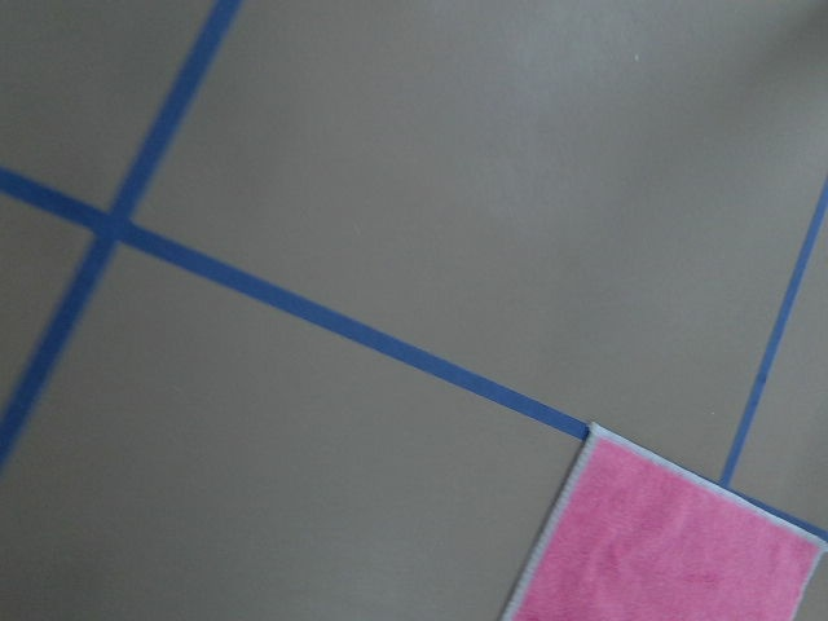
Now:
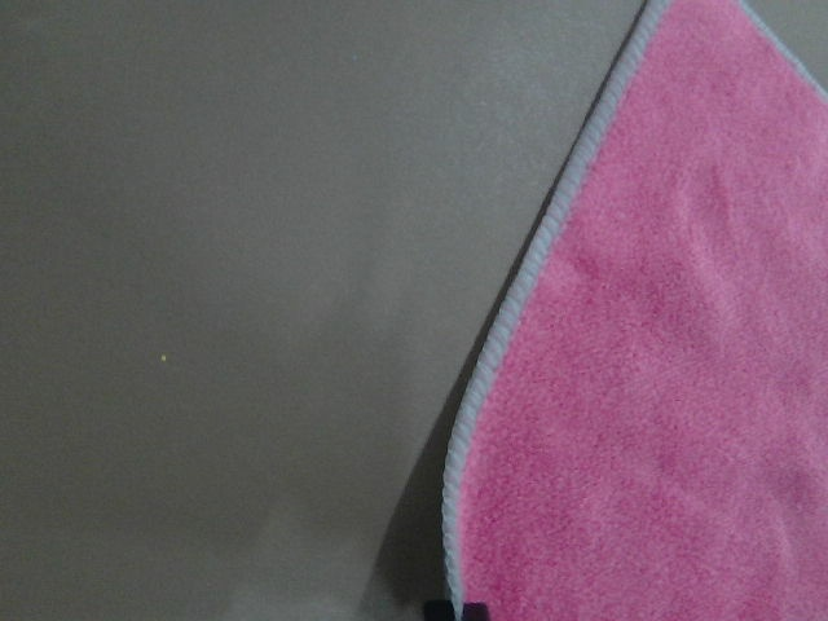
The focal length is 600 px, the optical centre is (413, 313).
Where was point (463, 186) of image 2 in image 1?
[464, 598]
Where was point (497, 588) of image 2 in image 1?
out of view
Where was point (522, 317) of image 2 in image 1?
out of view
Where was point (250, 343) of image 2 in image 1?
out of view
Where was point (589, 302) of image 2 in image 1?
out of view
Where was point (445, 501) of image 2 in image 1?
out of view
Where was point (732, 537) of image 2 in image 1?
out of view
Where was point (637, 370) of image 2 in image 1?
out of view
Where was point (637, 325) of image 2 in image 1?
out of view
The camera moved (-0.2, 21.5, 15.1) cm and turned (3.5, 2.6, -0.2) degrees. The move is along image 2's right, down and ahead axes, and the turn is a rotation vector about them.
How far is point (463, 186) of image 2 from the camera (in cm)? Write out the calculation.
Match in image 1: (464, 598)
Lens distortion: small
With the camera's turn undone = (464, 598) rotated by (-3.5, -2.6, 0.2) degrees = (437, 644)
Shift in y = 644 - 186 = 458 px
Pixels from centre = 644 - 313 = 331 px
Depth = (focal length * move down - pixels from centre * move ahead) / shift = (600 * 21.5 - 331 * 15.1) / 458 = (12900 - 4998.1) / 458 = 7901.9 / 458 = 17.3 cm
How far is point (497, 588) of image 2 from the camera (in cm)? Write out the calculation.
Match in image 1: out of view, so can't triangulate
Estimated depth ≈ 17.1 cm
